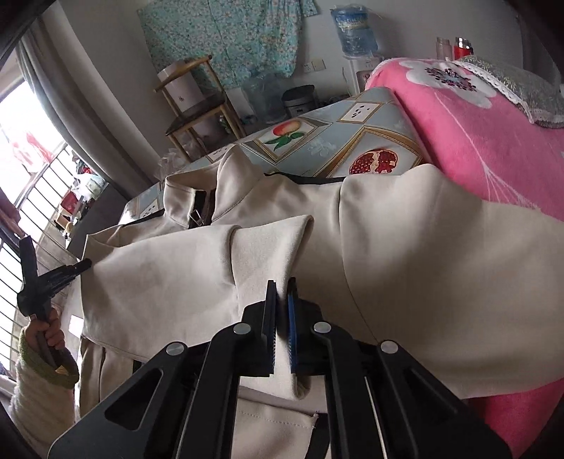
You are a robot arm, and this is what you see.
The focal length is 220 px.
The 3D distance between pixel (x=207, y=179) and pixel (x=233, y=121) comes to 0.997 m.
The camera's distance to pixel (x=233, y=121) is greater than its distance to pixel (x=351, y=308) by 0.980 m.
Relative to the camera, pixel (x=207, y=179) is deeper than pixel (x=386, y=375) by 0.278 m.
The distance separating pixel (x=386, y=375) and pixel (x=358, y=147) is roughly 0.281 m.
